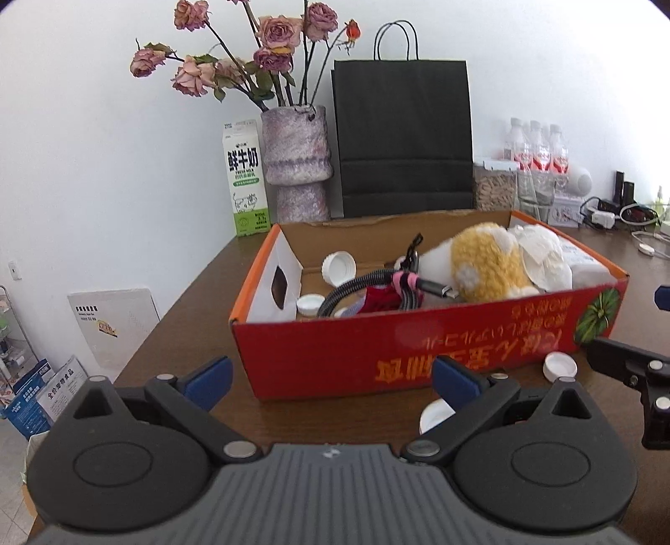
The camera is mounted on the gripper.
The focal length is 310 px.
Would point x=458, y=231 be more than 0.23 m from the camera in this shot? Yes or no?
=> Yes.
point x=506, y=312 or point x=412, y=86 nearer to camera
=> Point x=506, y=312.
From where this photo was taken, how far away is point x=229, y=287 in m? Roughly is fine.
=> Roughly 0.41 m.
How far from the camera would you say point x=344, y=159 is in m? Roughly is fine.
=> Roughly 0.54 m.
How far back from the lens is point x=243, y=157 in m? Roughly is fine.
=> Roughly 0.56 m.
